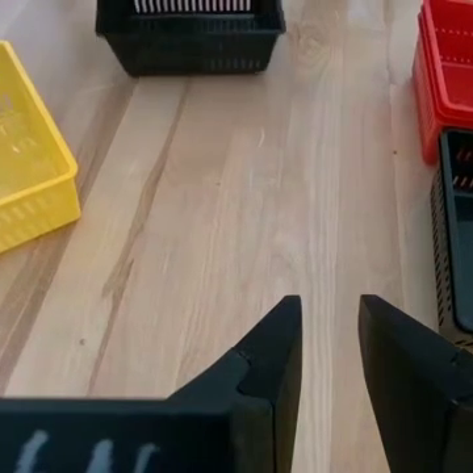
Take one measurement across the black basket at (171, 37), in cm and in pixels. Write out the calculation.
Actual size: about 13.8 cm
Edge pixels: (105, 38), (276, 38)
Size in the image = 276 - 105 = 171 px
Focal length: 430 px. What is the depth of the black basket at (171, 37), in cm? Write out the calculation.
Distance = focal length * actual size / size in the image = 430 * 13.8 / 171 = 34.7 cm
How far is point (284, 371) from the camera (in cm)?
6.6
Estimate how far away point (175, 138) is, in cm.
34.7
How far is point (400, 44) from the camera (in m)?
0.45
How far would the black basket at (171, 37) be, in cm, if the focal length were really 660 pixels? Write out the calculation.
Distance = focal length * actual size / size in the image = 660 * 13.8 / 171 = 53.3 cm
